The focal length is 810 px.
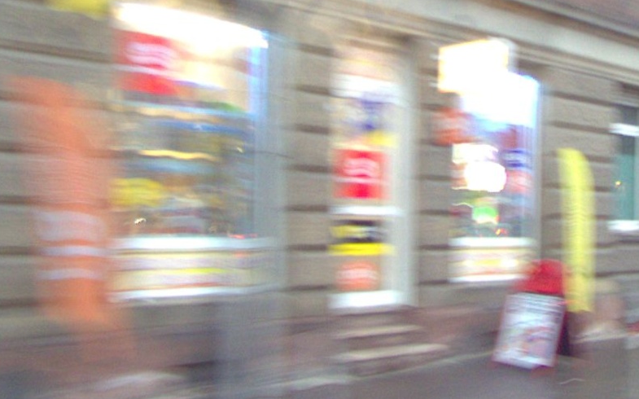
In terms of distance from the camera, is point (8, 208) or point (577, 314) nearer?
point (8, 208)

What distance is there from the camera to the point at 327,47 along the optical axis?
25.3 ft

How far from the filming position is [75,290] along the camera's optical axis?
5.79m

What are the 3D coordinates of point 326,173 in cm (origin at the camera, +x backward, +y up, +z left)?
(-764, 23, -8)

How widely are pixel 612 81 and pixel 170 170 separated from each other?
20.3 ft

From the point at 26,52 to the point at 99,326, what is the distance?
6.55ft

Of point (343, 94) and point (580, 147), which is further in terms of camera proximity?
point (580, 147)

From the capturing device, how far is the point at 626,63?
10.6 m

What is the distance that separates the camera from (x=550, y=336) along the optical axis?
7.94 m

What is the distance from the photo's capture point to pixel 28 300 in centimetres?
611

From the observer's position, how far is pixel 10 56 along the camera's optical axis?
6035 millimetres

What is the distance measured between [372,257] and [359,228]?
344mm

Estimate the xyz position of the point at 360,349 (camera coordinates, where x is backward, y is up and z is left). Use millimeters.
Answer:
(-7767, -1396, -402)

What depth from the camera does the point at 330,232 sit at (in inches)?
301

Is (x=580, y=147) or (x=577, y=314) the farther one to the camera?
(x=580, y=147)

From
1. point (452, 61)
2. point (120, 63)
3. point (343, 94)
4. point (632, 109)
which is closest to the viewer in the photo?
point (120, 63)

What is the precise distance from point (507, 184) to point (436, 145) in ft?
6.84

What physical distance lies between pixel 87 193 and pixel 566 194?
6097 mm

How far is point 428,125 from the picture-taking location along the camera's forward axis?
8.48 metres

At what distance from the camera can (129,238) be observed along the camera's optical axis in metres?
6.84

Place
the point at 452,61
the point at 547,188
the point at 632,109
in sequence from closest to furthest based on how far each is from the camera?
the point at 452,61 < the point at 547,188 < the point at 632,109

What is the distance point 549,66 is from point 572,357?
345 centimetres

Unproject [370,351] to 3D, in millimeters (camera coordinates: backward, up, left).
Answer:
(-7634, -1389, -502)
